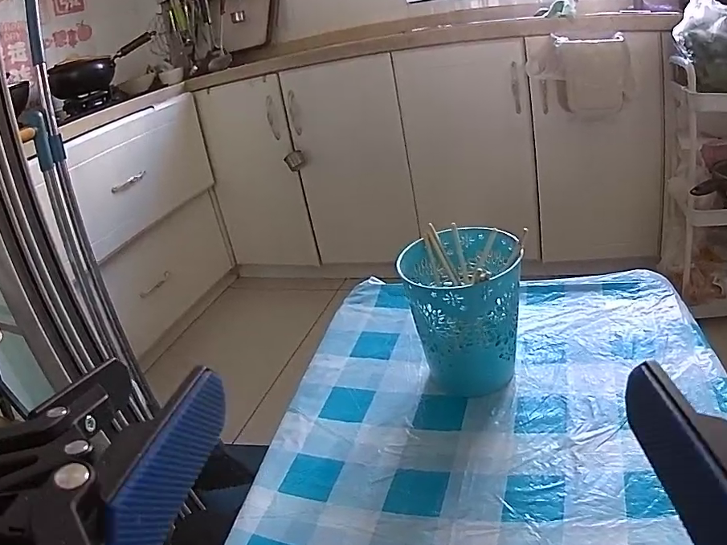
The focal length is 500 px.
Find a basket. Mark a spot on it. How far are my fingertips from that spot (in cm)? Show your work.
Where the fingertips would meet: pixel (430, 368), depth ≈ 12.9 cm
Basket: pixel (464, 324), depth ≈ 49.2 cm
Forward = object depth - fingertip depth = 49.2 - 12.9 = 36.3 cm
Right of the fingertips ≈ 3.7 cm
Down from the fingertips ≈ 5.6 cm
Total distance = sqrt(forward^2 + right^2 + down^2) = sqrt(36.3^2 + 3.7^2 + 5.6^2) = 36.9 cm
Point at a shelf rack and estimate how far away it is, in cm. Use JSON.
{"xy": [688, 106], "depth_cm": 98.9}
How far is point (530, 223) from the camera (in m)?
1.455
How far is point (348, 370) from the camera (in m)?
0.614
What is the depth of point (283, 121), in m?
1.493
